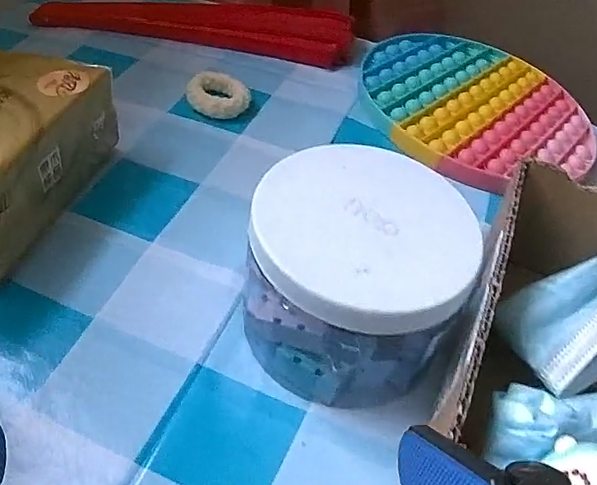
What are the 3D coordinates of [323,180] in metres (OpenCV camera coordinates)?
(0.011, -0.027, 0.265)

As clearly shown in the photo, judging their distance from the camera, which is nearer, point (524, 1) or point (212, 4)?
point (212, 4)

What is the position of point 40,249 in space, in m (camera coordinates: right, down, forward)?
(-0.138, 0.003, 0.308)

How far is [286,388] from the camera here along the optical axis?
27.0 cm

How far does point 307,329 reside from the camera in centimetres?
24.1

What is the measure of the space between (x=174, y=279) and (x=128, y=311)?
3.0 centimetres

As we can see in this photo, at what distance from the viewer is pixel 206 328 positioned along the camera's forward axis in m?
0.288

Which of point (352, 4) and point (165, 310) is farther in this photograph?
point (352, 4)

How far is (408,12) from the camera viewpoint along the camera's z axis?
99.0cm

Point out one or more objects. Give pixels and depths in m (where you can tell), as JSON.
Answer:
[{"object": "rainbow bubble toy", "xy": [480, 112], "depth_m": 0.447}, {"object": "folded blue face mask", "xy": [574, 318], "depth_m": 0.271}, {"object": "cardboard box", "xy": [492, 290], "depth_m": 0.237}, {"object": "cream hair tie", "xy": [217, 96]}, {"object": "closed red fan", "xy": [201, 20], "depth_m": 0.480}, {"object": "clear jar", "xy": [361, 280]}]

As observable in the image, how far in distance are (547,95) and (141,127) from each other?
0.332 meters

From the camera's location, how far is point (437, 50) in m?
0.503

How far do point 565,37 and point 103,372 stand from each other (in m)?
1.111

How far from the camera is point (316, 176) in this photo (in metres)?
0.267

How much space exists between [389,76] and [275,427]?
11.87 inches

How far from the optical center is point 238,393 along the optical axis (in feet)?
0.873

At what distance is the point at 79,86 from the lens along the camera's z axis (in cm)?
31.4
